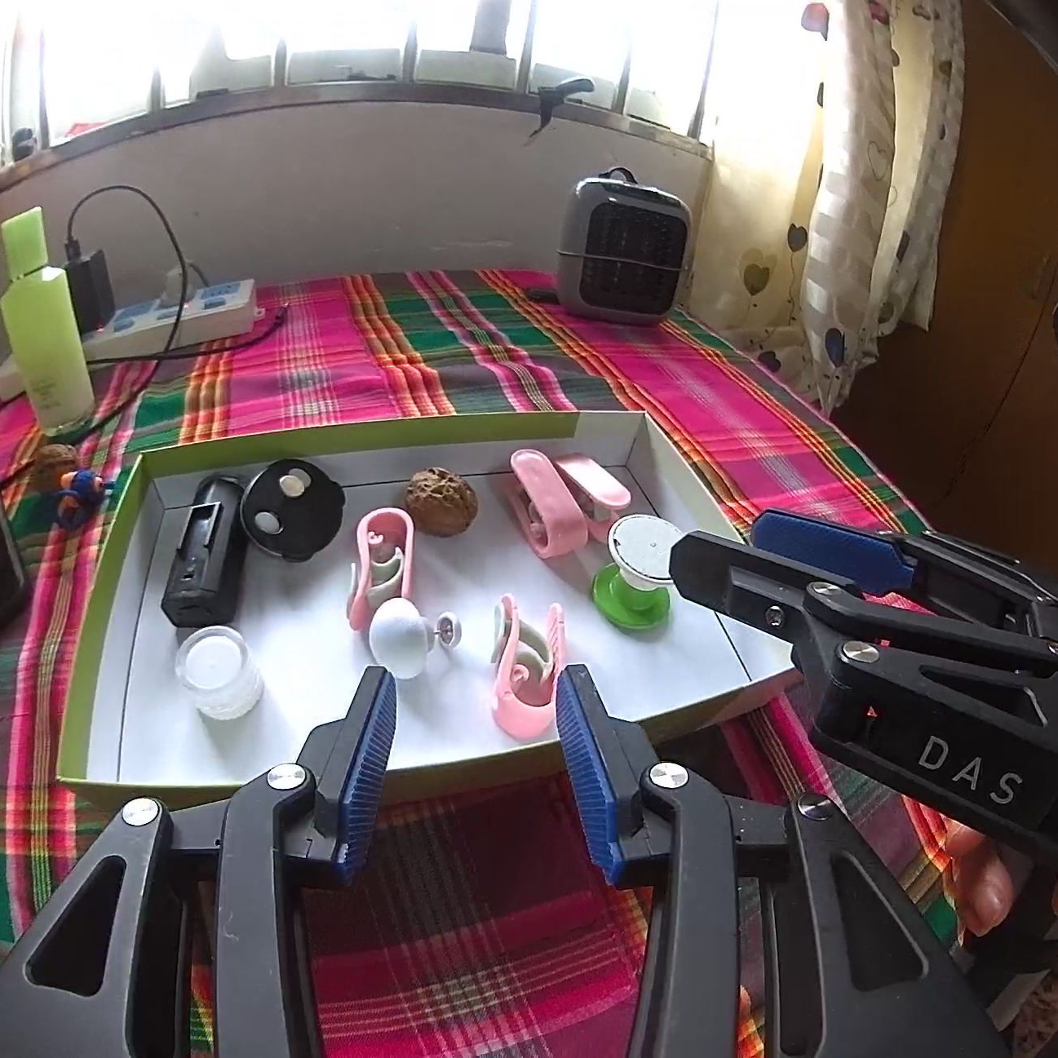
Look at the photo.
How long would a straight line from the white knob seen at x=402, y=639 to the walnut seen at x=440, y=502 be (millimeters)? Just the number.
62
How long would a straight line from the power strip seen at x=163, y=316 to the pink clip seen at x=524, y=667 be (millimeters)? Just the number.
384
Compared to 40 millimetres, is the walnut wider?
No
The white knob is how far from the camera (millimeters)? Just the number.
154
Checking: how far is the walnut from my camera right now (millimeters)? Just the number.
194
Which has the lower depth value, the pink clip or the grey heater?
pink clip
